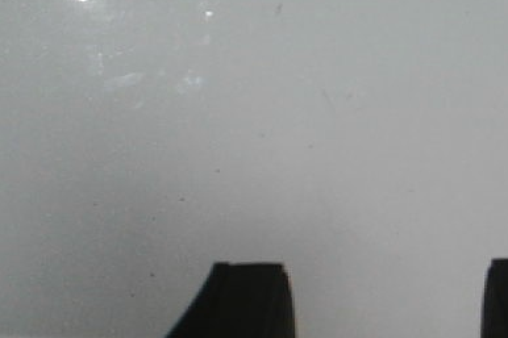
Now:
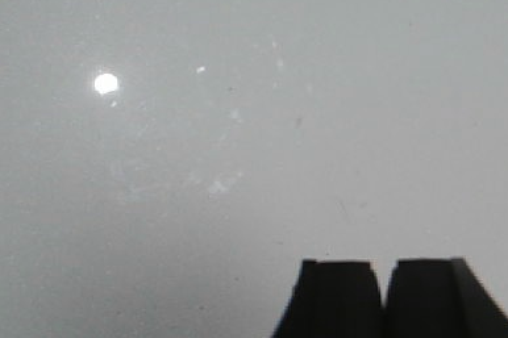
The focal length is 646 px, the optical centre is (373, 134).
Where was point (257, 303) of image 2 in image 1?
[239, 195]
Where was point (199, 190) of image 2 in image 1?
[175, 81]
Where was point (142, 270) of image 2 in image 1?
[119, 162]
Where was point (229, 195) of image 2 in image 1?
[207, 86]
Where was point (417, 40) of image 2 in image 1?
out of view
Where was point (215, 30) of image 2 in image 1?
out of view
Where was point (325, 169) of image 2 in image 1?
[308, 59]
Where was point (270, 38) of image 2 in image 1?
out of view
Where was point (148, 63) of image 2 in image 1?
out of view
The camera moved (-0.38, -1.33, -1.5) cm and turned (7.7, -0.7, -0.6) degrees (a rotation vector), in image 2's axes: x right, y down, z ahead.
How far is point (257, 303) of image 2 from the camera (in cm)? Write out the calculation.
Match in image 1: (239, 195)
Lens distortion: small
Corrected for the turn = (239, 195) rotated by (-7.7, 0.7, 0.6) degrees = (243, 283)
Disparity in y = 283 - 303 = -20 px
Pixels from centre = 283 - 134 = 149 px
Depth = (focal length · move down - pixels from centre · move ahead) / disparity = (646 · (-1.33) - 149 · (-1.5)) / (-20) = (-859.18 - (-223.5)) / (-20) = -635.68 / (-20) = 31.8 cm
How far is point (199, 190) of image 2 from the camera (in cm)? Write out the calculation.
Match in image 1: (175, 81)
Lens distortion: small
Corrected for the turn = (175, 81) rotated by (-7.7, 0.7, 0.6) degrees = (184, 166)
Disparity in y = 166 - 190 = -24 px
Pixels from centre = 166 - 134 = 32 px
Depth = (focal length · move down - pixels from centre · move ahead) / disparity = (646 · (-1.33) - 32 · (-1.5)) / (-24) = (-859.18 - (-48)) / (-24) = -811.18 / (-24) = 33.8 cm
